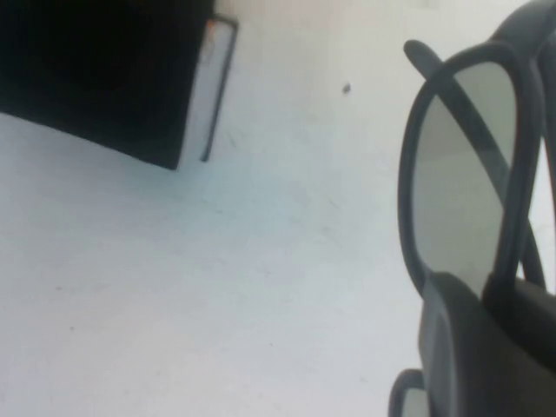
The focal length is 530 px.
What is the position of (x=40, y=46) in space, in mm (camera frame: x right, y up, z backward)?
(-95, 70, -215)

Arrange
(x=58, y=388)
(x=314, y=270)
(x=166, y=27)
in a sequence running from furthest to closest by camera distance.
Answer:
(x=58, y=388), (x=314, y=270), (x=166, y=27)

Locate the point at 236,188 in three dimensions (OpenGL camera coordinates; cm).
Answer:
(-1.9, 1.4, -24.6)

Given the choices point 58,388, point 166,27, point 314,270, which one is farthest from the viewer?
point 58,388

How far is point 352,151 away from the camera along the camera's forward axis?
0.228m

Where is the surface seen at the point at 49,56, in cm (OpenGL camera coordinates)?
(-9.2, 6.6, -21.6)

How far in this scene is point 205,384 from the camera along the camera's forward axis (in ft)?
0.910

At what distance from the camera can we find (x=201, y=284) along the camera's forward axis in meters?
0.262

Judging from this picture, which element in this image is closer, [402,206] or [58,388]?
[402,206]

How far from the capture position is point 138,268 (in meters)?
0.269

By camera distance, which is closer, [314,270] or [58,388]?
[314,270]

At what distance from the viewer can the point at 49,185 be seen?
27.1cm

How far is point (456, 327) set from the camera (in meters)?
0.100

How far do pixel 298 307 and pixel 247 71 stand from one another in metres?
0.111

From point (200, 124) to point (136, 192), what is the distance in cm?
4.9

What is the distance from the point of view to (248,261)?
0.252 metres

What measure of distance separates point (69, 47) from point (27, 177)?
0.294 ft

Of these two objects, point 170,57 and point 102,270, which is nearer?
point 170,57

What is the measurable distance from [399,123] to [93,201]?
154 millimetres

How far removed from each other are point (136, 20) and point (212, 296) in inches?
5.13

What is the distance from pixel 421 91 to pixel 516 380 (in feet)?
0.527

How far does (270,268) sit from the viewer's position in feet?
0.821

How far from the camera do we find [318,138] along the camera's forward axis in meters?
0.231
